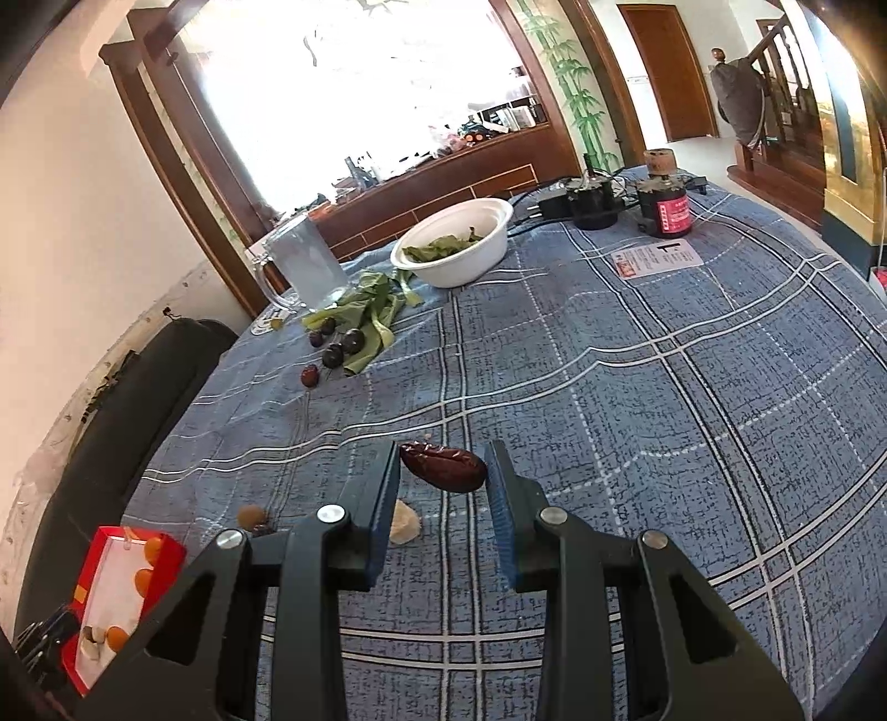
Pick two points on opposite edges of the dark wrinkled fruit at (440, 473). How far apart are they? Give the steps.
True size: about 1.4 cm
Edges: (438, 488), (445, 447)
Size in pixels = sqrt((445 - 438)^2 + (488 - 447)^2) = 42 px
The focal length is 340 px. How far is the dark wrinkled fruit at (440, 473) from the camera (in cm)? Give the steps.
Depth = focal length * true size / size in pixels = 340 * 1.4 / 42 = 11.3 cm
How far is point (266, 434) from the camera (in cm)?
31.3
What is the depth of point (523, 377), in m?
0.230
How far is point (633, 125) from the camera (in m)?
0.730
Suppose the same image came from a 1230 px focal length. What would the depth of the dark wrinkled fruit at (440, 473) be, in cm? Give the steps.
Depth = focal length * true size / size in pixels = 1230 * 1.4 / 42 = 41.0 cm
